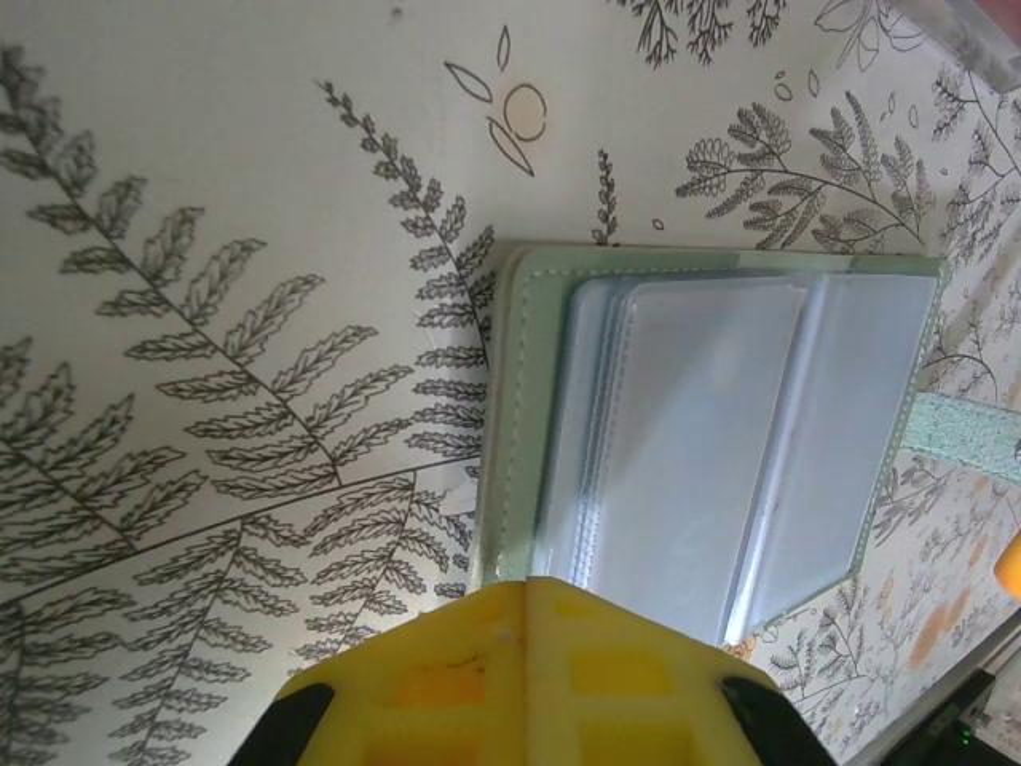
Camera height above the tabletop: 74 millimeters
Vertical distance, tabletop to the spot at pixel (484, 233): 0 millimeters
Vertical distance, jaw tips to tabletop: 15 millimeters
